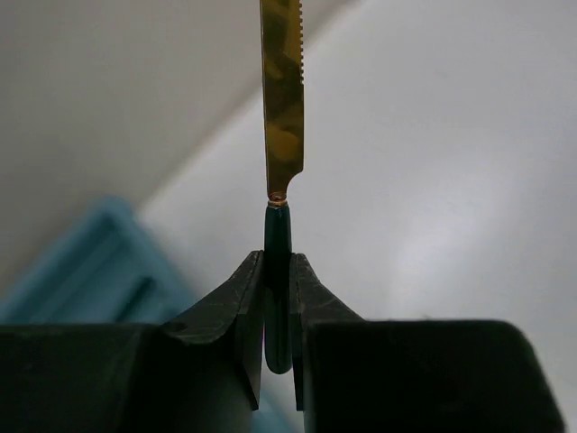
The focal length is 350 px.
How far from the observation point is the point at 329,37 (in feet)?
1.601

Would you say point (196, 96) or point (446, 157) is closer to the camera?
point (446, 157)

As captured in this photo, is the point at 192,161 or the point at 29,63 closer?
the point at 29,63

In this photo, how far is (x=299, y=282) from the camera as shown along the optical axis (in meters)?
0.105

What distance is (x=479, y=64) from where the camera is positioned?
406mm

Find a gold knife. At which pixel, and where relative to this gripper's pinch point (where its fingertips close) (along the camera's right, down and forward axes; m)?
[282, 99], offset (0.003, -0.054, -0.040)

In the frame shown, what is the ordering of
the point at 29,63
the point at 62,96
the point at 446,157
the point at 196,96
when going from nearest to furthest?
the point at 29,63, the point at 62,96, the point at 446,157, the point at 196,96

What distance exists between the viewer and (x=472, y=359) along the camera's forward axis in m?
0.032

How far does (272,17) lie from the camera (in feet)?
0.336

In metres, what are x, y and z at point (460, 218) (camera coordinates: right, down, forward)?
(0.174, -0.003, 0.362)

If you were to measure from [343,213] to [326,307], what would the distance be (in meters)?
0.321

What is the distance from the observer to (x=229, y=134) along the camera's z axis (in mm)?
489

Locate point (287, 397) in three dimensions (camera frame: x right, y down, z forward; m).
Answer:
(-0.004, 0.182, 0.364)

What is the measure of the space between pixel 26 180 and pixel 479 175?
1.535 feet

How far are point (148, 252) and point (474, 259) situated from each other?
32.8 cm

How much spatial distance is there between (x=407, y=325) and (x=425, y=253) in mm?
353

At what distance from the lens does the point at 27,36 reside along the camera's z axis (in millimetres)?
280

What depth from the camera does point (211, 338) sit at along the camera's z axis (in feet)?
0.197
